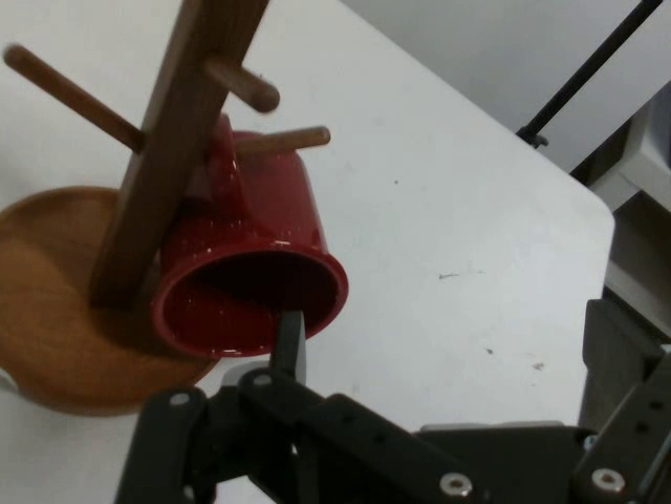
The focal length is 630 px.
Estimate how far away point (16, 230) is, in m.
0.360
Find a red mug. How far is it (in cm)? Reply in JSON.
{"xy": [236, 288], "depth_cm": 36.4}
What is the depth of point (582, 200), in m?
0.698
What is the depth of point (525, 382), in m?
0.486
